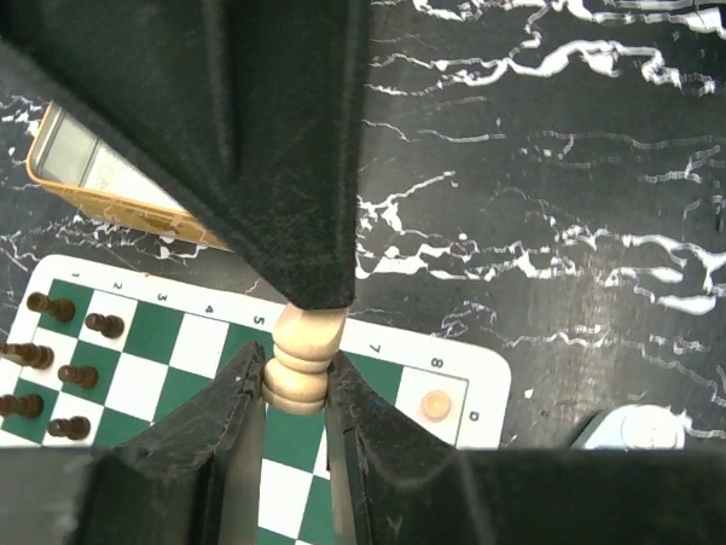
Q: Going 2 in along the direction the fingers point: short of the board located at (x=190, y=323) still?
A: yes
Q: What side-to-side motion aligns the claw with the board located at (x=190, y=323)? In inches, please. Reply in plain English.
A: 2.8 in left or so.
